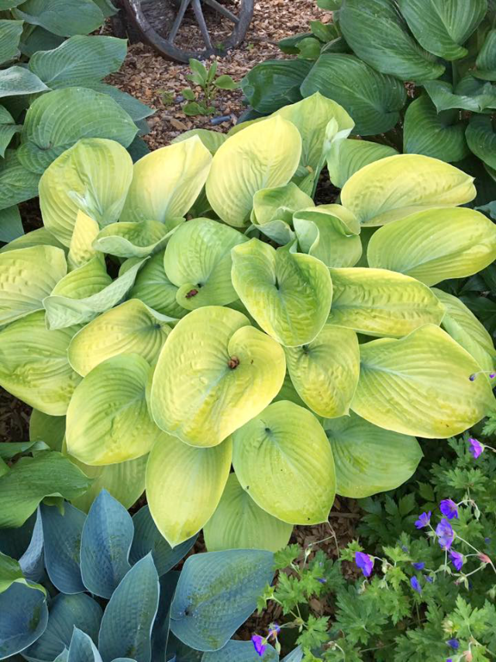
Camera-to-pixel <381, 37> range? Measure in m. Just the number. 1.81
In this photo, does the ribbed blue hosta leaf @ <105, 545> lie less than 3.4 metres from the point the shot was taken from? Yes
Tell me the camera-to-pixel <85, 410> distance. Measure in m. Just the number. 1.45
